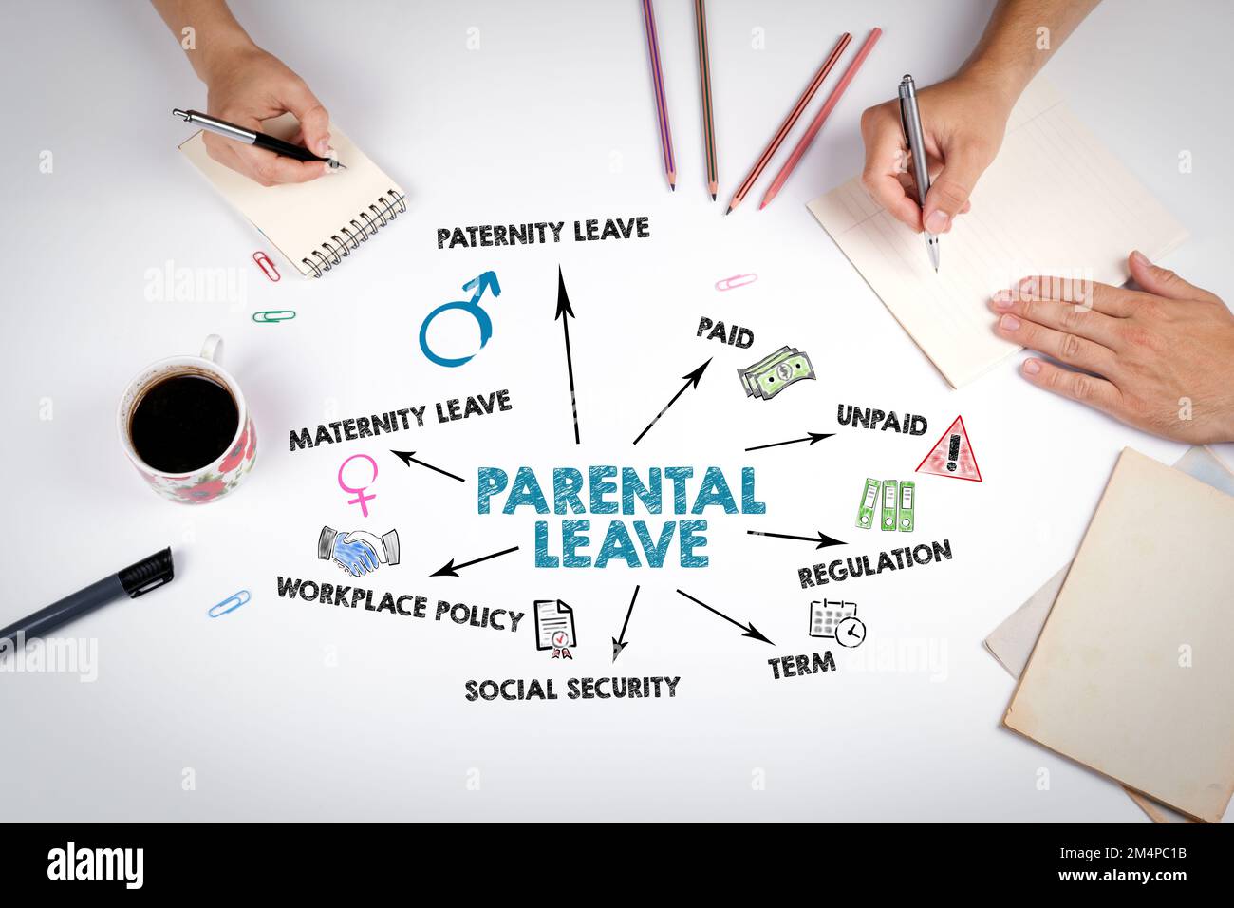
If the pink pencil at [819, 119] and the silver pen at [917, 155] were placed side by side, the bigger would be the pink pencil.
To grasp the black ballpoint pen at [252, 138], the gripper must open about 0.4 inches.
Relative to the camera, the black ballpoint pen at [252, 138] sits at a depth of 34.5 inches.
